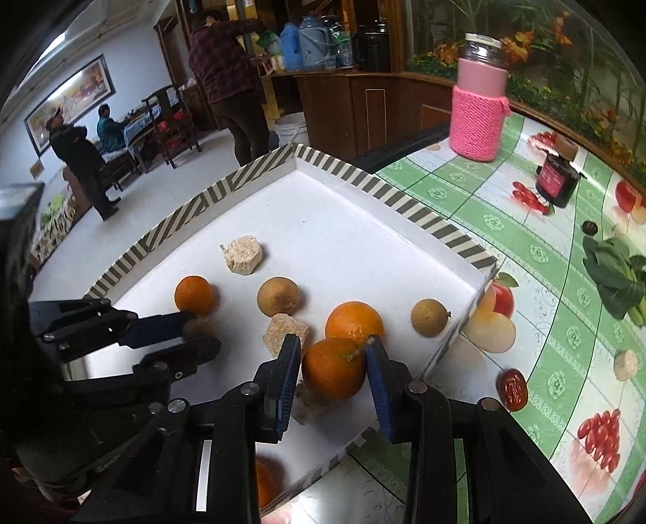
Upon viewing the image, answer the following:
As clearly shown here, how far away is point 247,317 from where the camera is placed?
16.7 cm

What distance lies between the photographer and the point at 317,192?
0.23 metres

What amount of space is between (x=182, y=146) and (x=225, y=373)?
11.274ft

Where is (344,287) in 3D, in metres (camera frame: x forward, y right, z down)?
(0.174, 0.010, 0.007)

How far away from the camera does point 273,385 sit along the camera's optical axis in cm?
7.9

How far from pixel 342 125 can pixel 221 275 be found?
1.35m

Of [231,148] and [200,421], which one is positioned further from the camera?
[231,148]

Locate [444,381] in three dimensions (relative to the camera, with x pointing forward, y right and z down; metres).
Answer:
(0.134, 0.072, 0.065)

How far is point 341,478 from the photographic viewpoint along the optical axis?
107 mm

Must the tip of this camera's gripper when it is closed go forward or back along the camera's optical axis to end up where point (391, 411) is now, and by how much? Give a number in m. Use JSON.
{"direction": "back", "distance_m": 0.061}

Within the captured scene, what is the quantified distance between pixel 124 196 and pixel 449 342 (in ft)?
11.52

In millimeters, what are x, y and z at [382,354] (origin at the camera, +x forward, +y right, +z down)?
(99, 22, 32)

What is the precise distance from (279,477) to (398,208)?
7.98 inches

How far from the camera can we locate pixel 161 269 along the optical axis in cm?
19.6

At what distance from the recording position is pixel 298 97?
1.55 metres

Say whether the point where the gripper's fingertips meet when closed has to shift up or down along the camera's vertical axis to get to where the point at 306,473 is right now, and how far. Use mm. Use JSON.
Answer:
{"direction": "down", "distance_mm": 75}

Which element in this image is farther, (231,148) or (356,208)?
(231,148)

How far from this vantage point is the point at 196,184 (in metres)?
1.88

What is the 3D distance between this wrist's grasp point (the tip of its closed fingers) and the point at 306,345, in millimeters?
29

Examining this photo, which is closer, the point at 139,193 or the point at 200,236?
the point at 200,236

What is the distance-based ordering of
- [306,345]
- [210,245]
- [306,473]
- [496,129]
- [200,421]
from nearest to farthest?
[200,421] < [306,473] < [306,345] < [210,245] < [496,129]

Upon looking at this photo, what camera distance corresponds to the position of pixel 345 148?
4.377 feet

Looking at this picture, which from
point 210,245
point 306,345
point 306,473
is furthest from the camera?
point 210,245

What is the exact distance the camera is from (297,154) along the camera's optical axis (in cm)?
23.5

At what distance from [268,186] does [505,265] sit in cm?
24.2

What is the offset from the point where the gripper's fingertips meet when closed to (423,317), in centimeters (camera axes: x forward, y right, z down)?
(1.0, 5.5, -1.3)

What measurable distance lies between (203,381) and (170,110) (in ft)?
9.65
